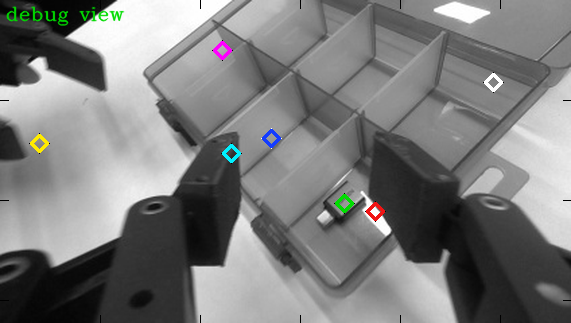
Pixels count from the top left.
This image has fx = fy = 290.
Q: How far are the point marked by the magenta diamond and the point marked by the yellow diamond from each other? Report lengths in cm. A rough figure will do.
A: 20
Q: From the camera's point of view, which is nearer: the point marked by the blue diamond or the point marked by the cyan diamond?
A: point marked by the cyan diamond
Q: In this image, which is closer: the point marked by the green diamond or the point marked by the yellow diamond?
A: point marked by the green diamond
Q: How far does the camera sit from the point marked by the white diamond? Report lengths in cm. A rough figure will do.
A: 17
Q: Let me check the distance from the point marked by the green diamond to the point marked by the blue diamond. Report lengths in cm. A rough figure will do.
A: 6
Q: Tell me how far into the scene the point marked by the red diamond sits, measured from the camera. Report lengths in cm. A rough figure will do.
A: 16
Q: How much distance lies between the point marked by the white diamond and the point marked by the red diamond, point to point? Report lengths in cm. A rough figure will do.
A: 10
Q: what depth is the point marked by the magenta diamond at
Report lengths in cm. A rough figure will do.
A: 23
